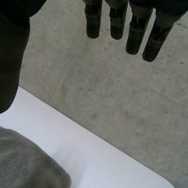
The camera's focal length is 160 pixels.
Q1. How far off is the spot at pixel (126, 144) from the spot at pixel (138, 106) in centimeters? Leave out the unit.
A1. 18.1

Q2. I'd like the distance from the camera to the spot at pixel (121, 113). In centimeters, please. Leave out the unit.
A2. 67.9

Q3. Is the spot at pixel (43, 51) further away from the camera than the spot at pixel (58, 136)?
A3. Yes

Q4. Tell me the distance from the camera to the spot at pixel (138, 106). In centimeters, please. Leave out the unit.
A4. 66.1

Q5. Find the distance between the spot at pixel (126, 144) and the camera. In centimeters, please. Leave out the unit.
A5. 69.2

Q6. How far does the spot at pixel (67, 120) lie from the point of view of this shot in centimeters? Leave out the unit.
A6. 70.0

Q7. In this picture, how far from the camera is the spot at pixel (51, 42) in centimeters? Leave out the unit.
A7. 69.5

